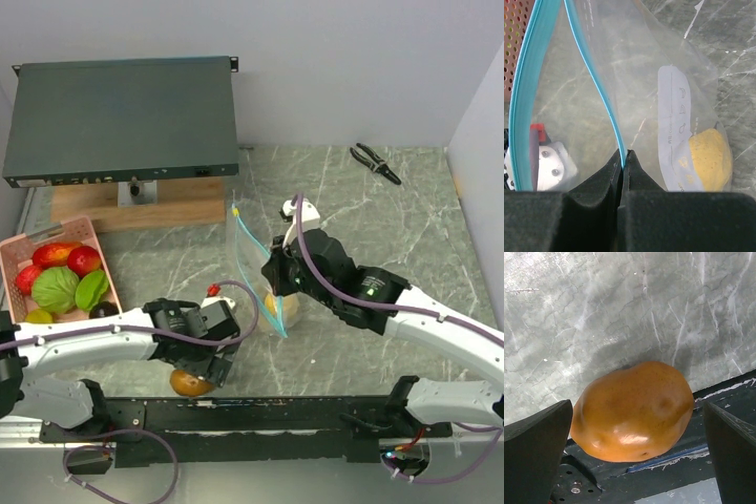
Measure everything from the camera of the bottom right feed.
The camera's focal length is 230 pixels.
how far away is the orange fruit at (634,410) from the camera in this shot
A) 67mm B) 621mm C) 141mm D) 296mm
C)
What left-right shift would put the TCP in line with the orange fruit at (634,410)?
1mm left
